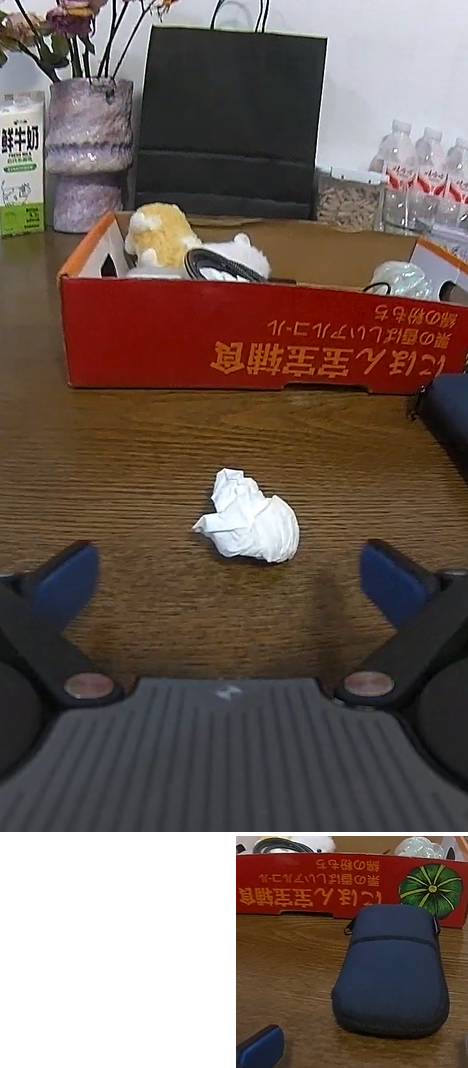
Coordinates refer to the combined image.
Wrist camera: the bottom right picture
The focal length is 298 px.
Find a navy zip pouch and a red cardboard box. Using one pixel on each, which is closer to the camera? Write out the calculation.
Navy zip pouch: pixel (391, 974), depth ≈ 18.9 cm
Red cardboard box: pixel (297, 894), depth ≈ 28.5 cm
Comparison: 18.9 < 28.5
Answer: navy zip pouch
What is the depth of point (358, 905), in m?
0.287
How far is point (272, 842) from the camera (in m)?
0.362
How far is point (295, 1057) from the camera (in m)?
0.167
